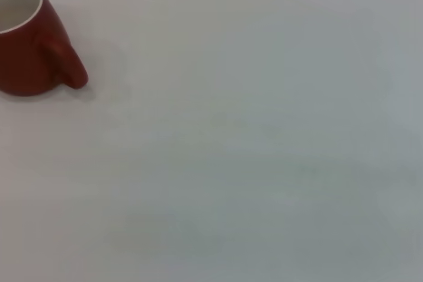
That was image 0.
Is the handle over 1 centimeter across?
Yes
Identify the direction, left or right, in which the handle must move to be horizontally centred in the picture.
Right
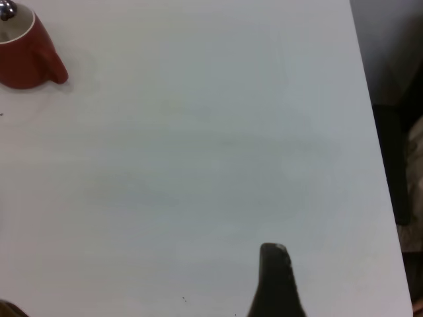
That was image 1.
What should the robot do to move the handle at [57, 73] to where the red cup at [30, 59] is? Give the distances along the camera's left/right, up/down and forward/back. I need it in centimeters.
Left by 2.7 centimeters, then up by 1.2 centimeters, then back by 2.3 centimeters
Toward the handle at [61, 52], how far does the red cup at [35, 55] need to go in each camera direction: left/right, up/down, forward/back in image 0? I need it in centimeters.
Right by 2.5 centimeters, then up by 0.3 centimeters, then forward by 0.0 centimeters
